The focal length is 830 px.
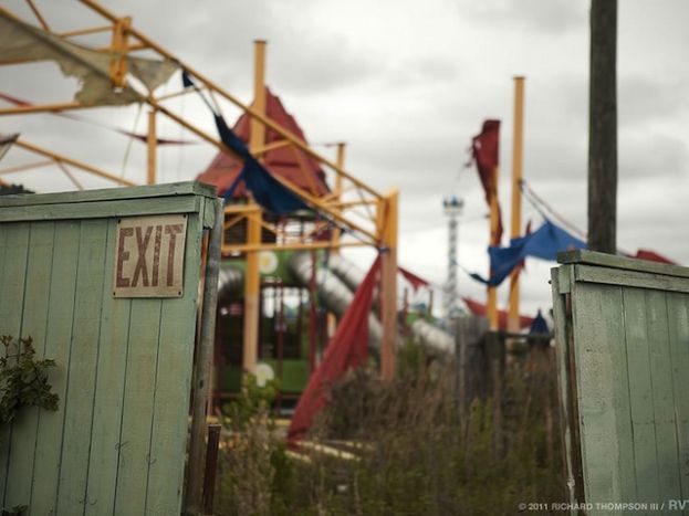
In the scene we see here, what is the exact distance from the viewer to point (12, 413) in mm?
3797

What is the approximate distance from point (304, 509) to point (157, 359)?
3.14 metres

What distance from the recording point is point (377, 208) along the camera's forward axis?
14.1m

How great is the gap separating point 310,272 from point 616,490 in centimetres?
1551

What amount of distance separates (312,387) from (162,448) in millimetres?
8019

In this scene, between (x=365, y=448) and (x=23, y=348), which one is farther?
(x=365, y=448)

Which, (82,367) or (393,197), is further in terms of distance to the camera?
(393,197)

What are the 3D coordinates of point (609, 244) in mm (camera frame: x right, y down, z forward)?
(2112, -106, 6552)

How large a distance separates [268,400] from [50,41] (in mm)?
4626

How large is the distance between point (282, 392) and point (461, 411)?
452 inches

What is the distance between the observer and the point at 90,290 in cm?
380

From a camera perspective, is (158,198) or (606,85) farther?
(606,85)

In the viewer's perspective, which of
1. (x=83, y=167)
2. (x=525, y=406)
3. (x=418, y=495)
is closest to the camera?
(x=418, y=495)

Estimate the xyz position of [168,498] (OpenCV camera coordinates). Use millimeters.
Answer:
(-724, 992, 3405)

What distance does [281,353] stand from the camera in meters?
19.1

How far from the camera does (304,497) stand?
6.79 m

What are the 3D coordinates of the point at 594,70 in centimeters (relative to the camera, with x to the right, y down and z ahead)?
(209, -157, 689)

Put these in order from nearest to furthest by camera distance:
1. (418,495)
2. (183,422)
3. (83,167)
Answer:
(183,422), (418,495), (83,167)

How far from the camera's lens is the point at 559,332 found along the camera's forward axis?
12.7 feet

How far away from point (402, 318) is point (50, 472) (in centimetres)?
1538

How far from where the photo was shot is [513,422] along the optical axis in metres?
8.27

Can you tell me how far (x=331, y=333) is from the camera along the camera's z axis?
73.1 feet

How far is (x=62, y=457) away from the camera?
12.2ft
